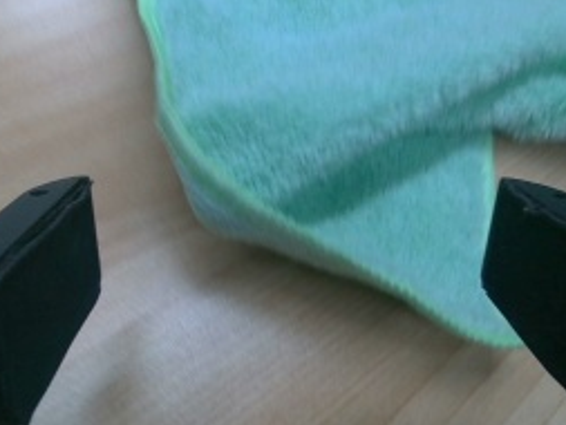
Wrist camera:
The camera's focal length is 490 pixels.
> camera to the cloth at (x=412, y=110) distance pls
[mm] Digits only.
176
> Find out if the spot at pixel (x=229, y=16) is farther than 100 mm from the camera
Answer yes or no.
yes
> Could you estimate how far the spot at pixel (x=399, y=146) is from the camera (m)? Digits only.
0.176
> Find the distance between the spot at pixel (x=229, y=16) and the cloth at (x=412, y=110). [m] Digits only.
0.084
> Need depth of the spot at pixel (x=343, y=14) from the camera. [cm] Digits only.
21.2
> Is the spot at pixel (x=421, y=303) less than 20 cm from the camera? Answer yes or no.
yes
